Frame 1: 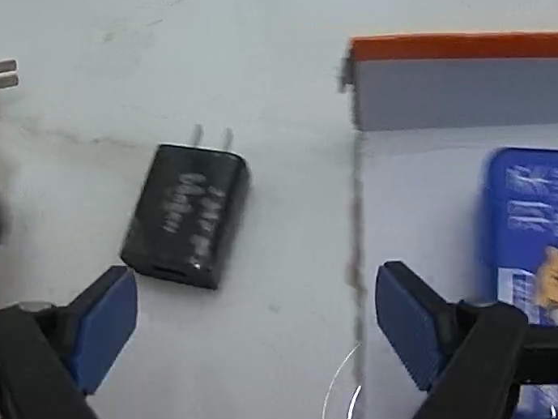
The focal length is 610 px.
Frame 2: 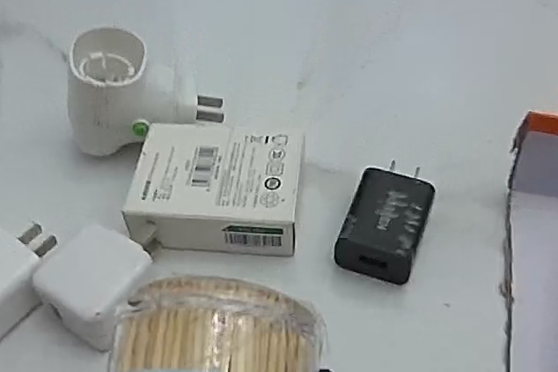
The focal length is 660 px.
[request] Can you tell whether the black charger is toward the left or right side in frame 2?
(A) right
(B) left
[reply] (A)
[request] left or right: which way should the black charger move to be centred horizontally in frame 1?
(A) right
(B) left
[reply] (A)
